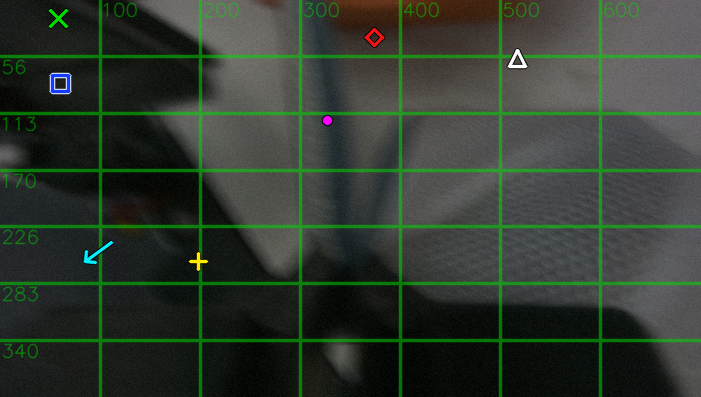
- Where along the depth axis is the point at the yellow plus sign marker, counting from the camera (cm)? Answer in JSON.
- {"result_cm": 43.6}
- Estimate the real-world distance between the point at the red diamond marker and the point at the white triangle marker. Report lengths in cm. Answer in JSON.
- {"result_cm": 14.7}
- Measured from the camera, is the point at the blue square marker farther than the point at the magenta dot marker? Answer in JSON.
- {"result": true}
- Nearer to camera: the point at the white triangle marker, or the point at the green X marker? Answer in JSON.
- {"result": "point at the green X marker"}
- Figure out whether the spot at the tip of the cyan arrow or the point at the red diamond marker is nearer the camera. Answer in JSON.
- {"result": "point at the red diamond marker"}
